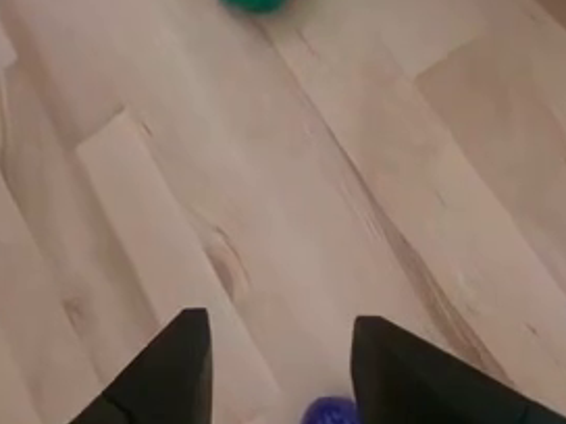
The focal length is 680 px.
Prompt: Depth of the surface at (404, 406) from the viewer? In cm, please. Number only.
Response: 9.2

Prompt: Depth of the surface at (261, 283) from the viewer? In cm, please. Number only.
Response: 35.9

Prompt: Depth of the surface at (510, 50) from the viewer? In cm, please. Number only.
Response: 34.4

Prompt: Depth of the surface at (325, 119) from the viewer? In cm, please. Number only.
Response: 36.4

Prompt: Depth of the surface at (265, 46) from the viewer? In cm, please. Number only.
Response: 38.1

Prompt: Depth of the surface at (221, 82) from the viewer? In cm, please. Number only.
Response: 38.5

